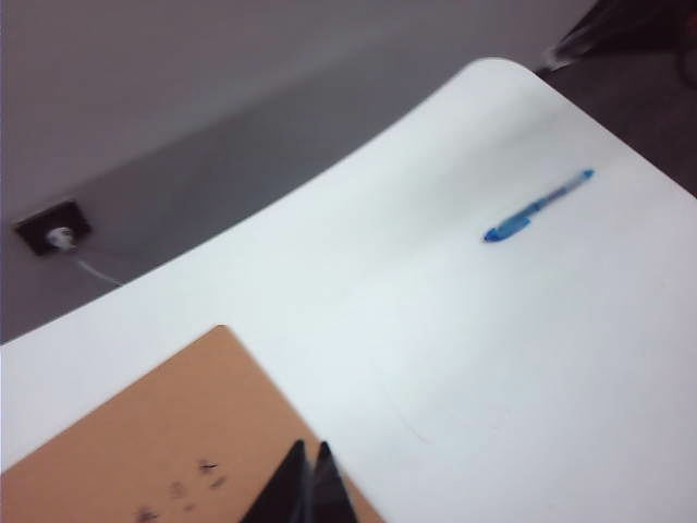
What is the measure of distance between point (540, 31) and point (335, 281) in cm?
120.9

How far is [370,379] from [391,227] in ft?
0.463

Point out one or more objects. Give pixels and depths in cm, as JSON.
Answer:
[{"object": "bare desk", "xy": [436, 328], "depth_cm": 39.7}, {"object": "notebook", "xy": [132, 447], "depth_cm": 32.7}, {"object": "wall socket", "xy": [49, 228], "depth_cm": 75.1}, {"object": "pen", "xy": [539, 206], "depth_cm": 46.9}]

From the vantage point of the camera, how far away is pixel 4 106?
22.70 inches

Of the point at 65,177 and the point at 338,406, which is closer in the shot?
the point at 338,406

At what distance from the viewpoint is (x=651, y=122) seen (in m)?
1.519

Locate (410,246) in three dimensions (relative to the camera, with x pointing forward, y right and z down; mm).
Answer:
(433, 46, -14)

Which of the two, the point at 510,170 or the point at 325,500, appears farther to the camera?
the point at 510,170

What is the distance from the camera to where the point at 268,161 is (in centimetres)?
97.4

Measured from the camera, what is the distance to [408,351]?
0.385 metres

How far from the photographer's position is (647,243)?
0.461 meters

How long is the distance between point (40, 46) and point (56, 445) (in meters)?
0.457

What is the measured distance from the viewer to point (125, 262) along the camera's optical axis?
3.002 ft

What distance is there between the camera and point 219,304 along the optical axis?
0.387 metres

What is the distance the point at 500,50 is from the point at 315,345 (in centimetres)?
111.3

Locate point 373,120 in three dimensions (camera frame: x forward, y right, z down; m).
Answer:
(1.106, 0.034, -0.319)

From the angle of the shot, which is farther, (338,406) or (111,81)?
(111,81)

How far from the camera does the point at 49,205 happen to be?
0.721 meters
